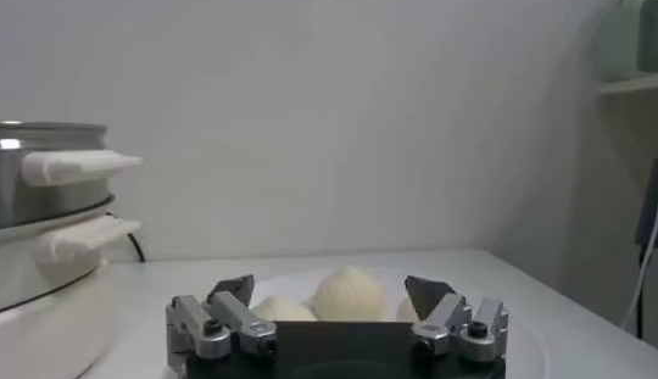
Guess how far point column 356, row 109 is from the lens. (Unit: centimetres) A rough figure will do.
67 cm.
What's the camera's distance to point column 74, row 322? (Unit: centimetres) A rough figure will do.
35 cm.
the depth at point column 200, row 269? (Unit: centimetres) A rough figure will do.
62 cm.
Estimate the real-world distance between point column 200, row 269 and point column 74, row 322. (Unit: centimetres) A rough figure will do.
28 cm.
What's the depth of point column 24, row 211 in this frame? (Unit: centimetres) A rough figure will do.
29 cm.
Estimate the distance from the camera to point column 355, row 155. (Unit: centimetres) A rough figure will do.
68 cm.
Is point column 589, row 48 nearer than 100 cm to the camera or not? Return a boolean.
True
